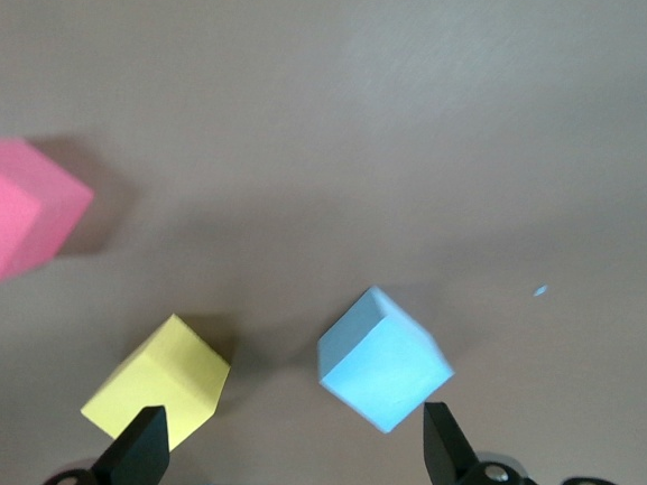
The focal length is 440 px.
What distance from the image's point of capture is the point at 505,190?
30.8cm

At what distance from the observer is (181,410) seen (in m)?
0.273

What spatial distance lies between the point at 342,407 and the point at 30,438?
0.825 feet

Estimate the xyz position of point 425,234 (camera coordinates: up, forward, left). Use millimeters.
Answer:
(5, 314, -74)

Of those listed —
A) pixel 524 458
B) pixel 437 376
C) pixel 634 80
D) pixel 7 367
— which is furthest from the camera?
pixel 524 458

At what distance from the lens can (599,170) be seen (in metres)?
0.306

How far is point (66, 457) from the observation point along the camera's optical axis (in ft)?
1.137

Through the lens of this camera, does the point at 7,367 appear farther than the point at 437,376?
Yes

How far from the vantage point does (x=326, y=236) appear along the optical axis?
31.2 cm

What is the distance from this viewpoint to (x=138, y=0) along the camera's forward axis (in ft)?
0.903

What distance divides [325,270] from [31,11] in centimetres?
25.2

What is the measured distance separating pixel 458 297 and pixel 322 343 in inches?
4.23

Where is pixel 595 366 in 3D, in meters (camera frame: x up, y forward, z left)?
(-0.100, 0.341, -0.218)

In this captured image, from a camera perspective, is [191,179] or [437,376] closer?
[437,376]

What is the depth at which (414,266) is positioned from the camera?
1.046ft

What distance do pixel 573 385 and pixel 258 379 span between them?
0.253 meters

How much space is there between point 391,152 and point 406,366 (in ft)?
0.470

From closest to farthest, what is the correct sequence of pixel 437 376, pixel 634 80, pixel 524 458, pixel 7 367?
1. pixel 437 376
2. pixel 634 80
3. pixel 7 367
4. pixel 524 458

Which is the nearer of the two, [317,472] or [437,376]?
[437,376]

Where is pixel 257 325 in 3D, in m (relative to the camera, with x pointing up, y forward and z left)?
(-0.063, 0.326, 0.050)

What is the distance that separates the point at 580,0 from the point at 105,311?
0.390m

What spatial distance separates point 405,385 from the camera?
10.78 inches

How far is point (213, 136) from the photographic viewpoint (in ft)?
0.966
